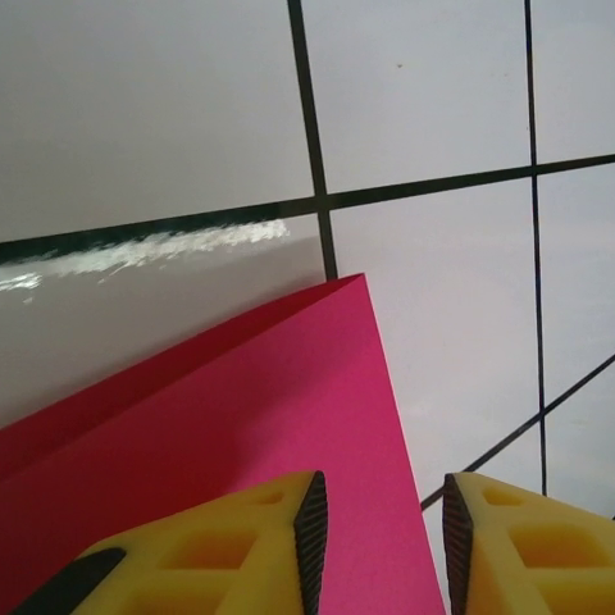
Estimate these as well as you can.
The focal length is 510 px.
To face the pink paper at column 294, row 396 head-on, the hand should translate 2 cm left and 1 cm up.
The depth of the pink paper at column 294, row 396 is 11 cm.
